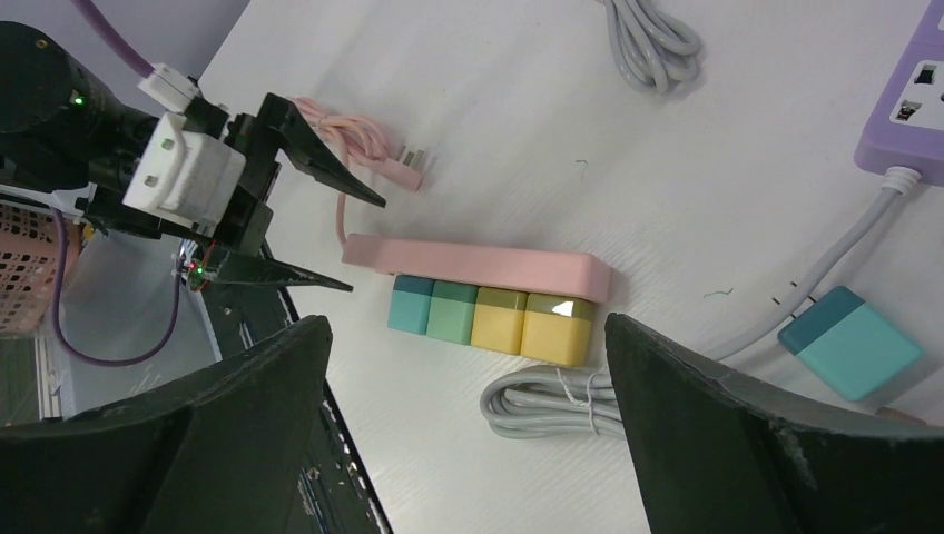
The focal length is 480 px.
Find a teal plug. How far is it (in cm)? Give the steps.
Pixel: (854, 349)
Edge pixels: (820, 378), (877, 312)
Size in the image = sqrt((877 - 820)**2 + (378 - 312)**2) = 87 px
True size ~ 4.1 cm
Distance = focal length * true size / size in the image = 480 * 4.1 / 87 = 22.6 cm
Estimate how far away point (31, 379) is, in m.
0.832
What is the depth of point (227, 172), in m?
0.248
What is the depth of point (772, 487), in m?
0.066
